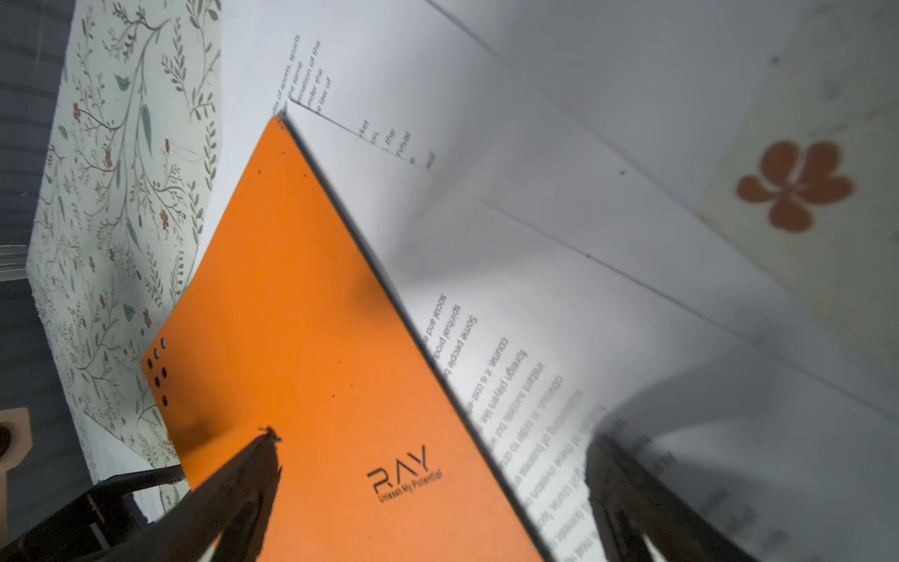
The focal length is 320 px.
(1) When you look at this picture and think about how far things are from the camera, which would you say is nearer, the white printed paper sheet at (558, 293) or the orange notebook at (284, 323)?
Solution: The white printed paper sheet
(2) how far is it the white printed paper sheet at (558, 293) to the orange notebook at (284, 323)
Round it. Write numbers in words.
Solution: Thirteen centimetres
